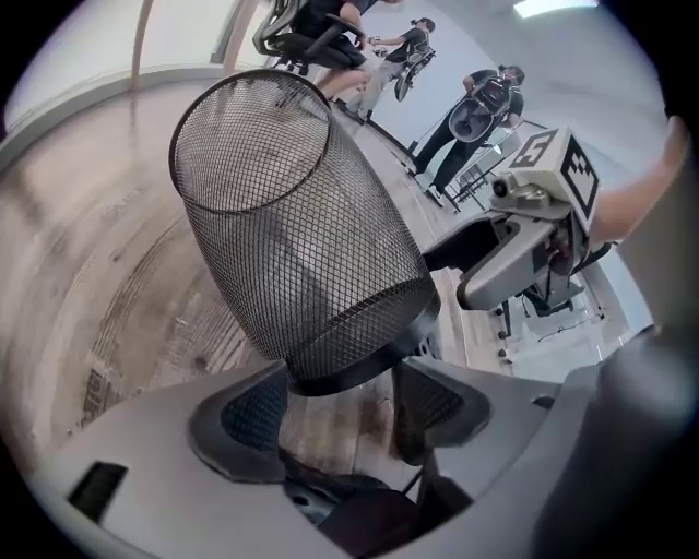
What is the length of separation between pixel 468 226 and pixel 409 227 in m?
0.58

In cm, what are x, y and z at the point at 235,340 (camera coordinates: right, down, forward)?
(-14.5, 8.0, 18.5)

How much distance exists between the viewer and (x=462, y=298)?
0.316 ft

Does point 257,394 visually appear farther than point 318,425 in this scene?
No

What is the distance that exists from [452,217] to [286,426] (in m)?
2.49

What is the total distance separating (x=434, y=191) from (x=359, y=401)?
196.2 centimetres

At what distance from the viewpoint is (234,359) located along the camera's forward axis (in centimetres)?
17.3

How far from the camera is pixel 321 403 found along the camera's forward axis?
20.6cm

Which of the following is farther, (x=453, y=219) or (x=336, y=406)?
(x=453, y=219)

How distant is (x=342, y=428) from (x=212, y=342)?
22.3 cm

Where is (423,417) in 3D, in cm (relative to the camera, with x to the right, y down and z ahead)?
(3.6, 6.6, 6.0)

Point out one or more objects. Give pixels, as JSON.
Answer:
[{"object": "wastebasket", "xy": [295, 240]}]

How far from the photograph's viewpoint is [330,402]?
0.21 m

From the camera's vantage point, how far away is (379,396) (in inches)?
10.18

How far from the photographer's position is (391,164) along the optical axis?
1.22 m

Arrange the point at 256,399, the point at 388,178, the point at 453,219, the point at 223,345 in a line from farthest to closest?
the point at 453,219
the point at 388,178
the point at 223,345
the point at 256,399

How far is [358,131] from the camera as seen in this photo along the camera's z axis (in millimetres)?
1310

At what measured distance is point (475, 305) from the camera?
94 mm
